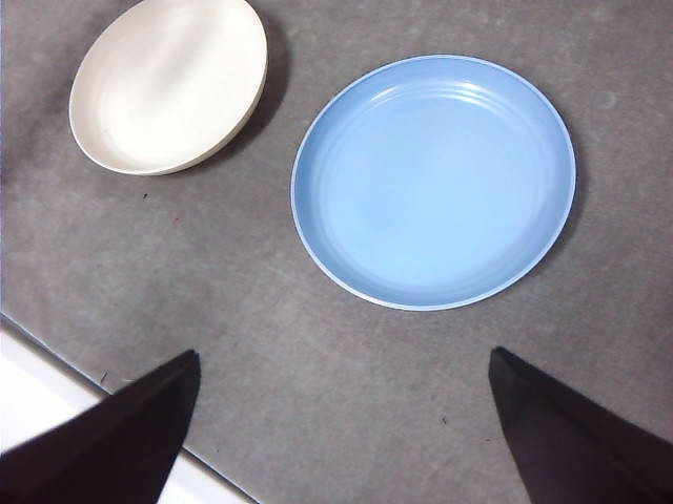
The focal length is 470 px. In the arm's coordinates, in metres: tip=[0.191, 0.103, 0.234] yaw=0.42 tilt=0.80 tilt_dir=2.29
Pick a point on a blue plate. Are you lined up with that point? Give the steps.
Blue plate: at (432, 179)
Where the gripper would land if lowered straight down: (438, 413)
Gap right in the picture ≈ 0.009 m
Gap up in the picture ≈ 0.167 m
Picture right, in the arm's axes = (cos(yaw), sin(yaw)) = (cos(0.42), sin(0.42)) = (0.913, 0.408)
Picture up, in the arm's axes = (-sin(yaw), cos(yaw)) = (-0.408, 0.913)
Move = gap right × picture right + gap up × picture up = 0.009 × (0.913, 0.408) + 0.167 × (-0.408, 0.913) = (-0.060, 0.156) m
Target = tip + move = (0.191, 0.103) + (-0.060, 0.156) = (0.131, 0.259) m
Distance to move = √((-0.060)² + 0.156²) = 0.167 m
Lined up (within 0.02 m)? 0.167 ≥ 0.02, so no
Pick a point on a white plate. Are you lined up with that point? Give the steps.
White plate: at (167, 84)
Where the gripper would land if lowered straight down: (438, 413)
Gap right in the picture ≈ -0.228 m
Gap up in the picture ≈ 0.292 m
Picture right, in the arm's axes = (cos(yaw), sin(yaw)) = (cos(0.42), sin(0.42)) = (0.913, 0.408)
Picture up, in the arm's axes = (-sin(yaw), cos(yaw)) = (-0.408, 0.913)
Move = gap right × picture right + gap up × picture up = -0.228 × (0.913, 0.408) + 0.292 × (-0.408, 0.913) = (-0.327, 0.174) m
Target = tip + move = (0.191, 0.103) + (-0.327, 0.174) = (-0.136, 0.277) m
Distance to move = √((-0.327)² + 0.174²) = 0.370 m
Lined up (within 0.02 m)? 0.370 ≥ 0.02, so no
